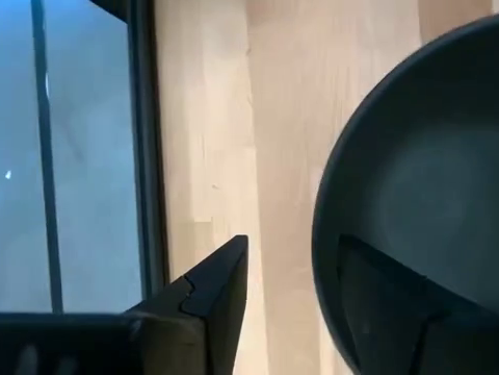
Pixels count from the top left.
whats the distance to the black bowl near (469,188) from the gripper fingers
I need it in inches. 5 in
